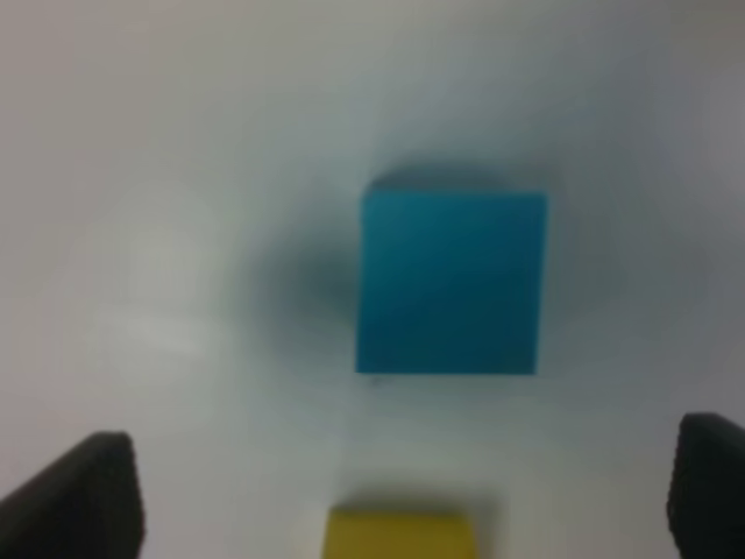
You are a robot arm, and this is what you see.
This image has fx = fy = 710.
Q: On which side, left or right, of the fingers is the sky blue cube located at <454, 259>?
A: Right, judging by the image.
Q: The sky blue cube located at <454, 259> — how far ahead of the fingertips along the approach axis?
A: That'd be 4cm.
